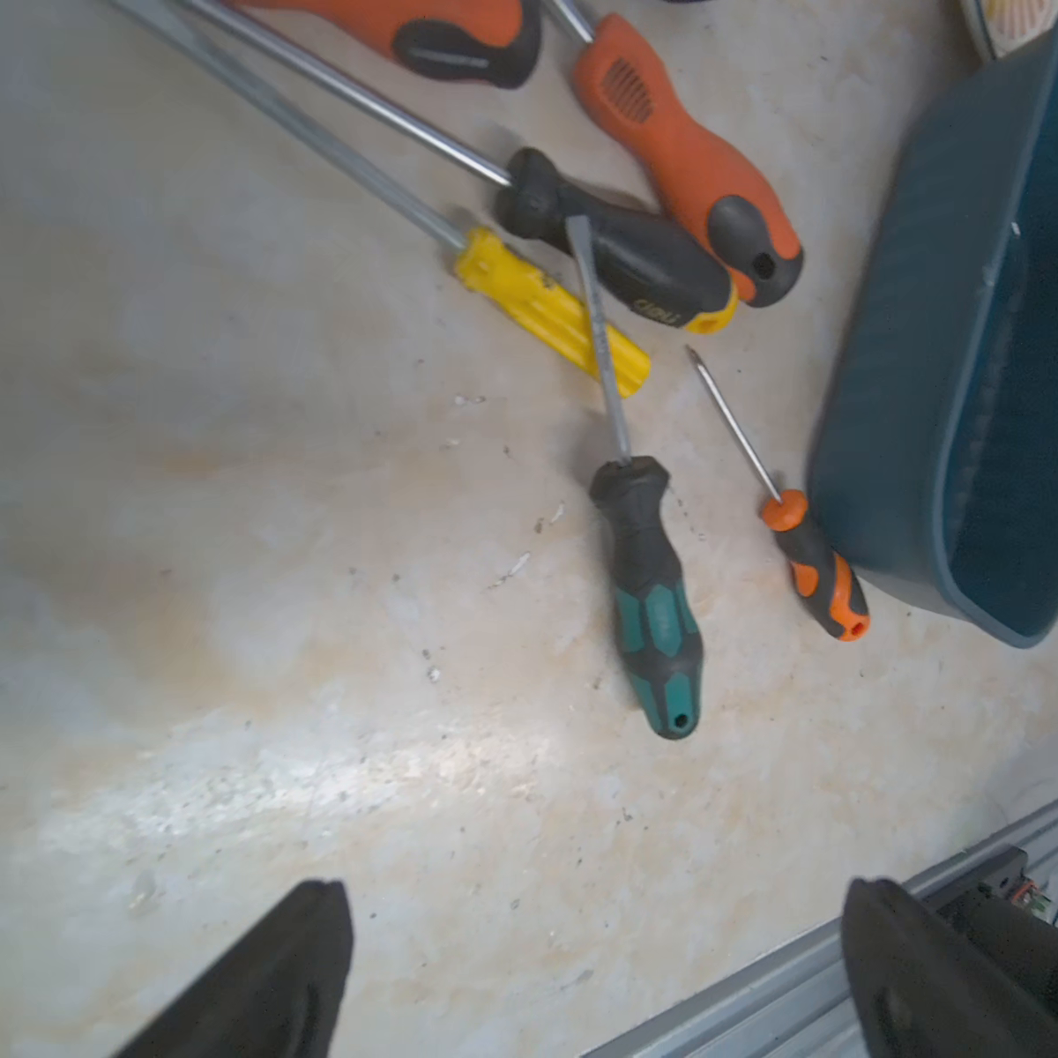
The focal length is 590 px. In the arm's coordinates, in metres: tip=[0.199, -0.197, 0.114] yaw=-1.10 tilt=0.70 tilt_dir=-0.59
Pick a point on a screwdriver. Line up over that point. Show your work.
Screwdriver: at (661, 648)
Going straight down, the gripper lands at: (377, 696)
Error right in the picture ~ 0.087 m
Error up in the picture ~ 0.005 m
Picture right, in the arm's axes = (cos(yaw), sin(yaw)) = (cos(-1.10), sin(-1.10)) = (0.454, -0.891)
Picture up, in the arm's axes = (-sin(yaw), cos(yaw)) = (0.891, 0.454)
Move = error right * picture right + error up * picture up = 0.087 * (0.454, -0.891) + 0.005 * (0.891, 0.454) = (0.044, -0.075) m
New position = tip + move = (0.199, -0.197) + (0.044, -0.075) = (0.243, -0.272) m
Distance to move = sqrt(0.044**2 + (-0.075)**2) = 0.087 m
Lined up already (within 0.02 m)? 0.087 >= 0.02, so no
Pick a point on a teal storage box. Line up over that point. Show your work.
Teal storage box: at (1055, 185)
Going straight down, the gripper lands at: (377, 696)
Error right in the picture ~ 0.370 m
Error up in the picture ~ 0.204 m
Picture right, in the arm's axes = (cos(yaw), sin(yaw)) = (cos(-1.10), sin(-1.10)) = (0.454, -0.891)
Picture up, in the arm's axes = (-sin(yaw), cos(yaw)) = (0.891, 0.454)
Move = error right * picture right + error up * picture up = 0.370 * (0.454, -0.891) + 0.204 * (0.891, 0.454) = (0.350, -0.237) m
New position = tip + move = (0.199, -0.197) + (0.350, -0.237) = (0.549, -0.434) m
Distance to move = sqrt(0.350**2 + (-0.237)**2) = 0.423 m
Lined up already (within 0.02 m)? 0.423 >= 0.02, so no
